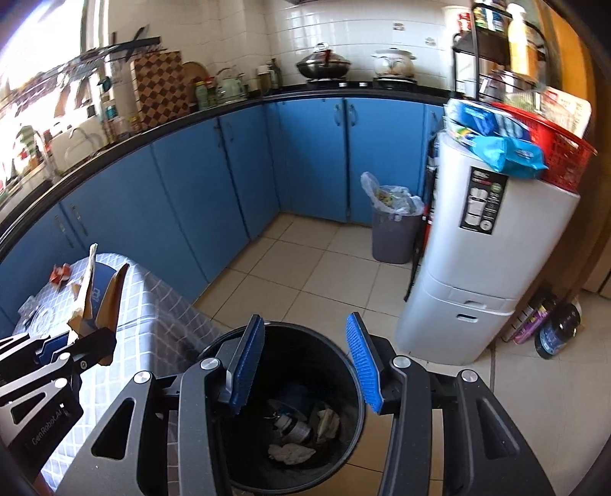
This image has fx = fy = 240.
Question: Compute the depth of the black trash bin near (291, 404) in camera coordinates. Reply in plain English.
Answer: 36.9 centimeters from the camera.

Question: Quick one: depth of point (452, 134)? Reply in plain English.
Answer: Point (452, 134) sits about 37.0 centimeters away.

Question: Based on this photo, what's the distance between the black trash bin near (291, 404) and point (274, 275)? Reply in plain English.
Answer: Roughly 79.8 centimeters.

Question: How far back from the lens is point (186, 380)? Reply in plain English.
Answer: Approximately 6.3 centimeters.

